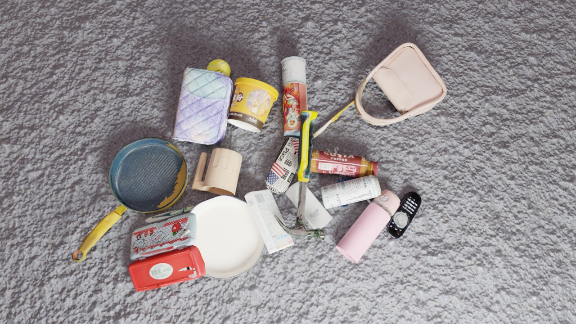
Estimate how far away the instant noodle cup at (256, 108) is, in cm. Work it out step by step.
Opposite edges: (260, 80), (243, 129)
True size across the view ≈ 13.6 cm
Size in the image = sqrt((260 - 243)^2 + (129 - 80)^2) = 52 px
Focal length ≈ 410 px
Distance from the camera = focal length * true size / size in the image = 410 * 13.6 / 52 = 107.2 cm
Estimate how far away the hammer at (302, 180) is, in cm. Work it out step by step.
Opposite edges: (302, 111), (309, 237)
True size across the view ≈ 31.5 cm
Size in the image = sqrt((309 - 302)^2 + (237 - 111)^2) = 126 px
Distance from the camera = focal length * true size / size in the image = 410 * 31.5 / 126 = 102.5 cm
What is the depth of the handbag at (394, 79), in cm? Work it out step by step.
Opposite edges: (361, 117), (431, 65)
True size across the view ≈ 24.2 cm
Size in the image = sqrt((431 - 361)^2 + (117 - 65)^2) = 87 px
Distance from the camera = focal length * true size / size in the image = 410 * 24.2 / 87 = 114.0 cm
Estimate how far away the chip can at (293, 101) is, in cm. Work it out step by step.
Opposite edges: (293, 56), (295, 136)
True size across the view ≈ 21.9 cm
Size in the image = sqrt((295 - 293)^2 + (136 - 56)^2) = 80 px
Distance from the camera = focal length * true size / size in the image = 410 * 21.9 / 80 = 112.2 cm
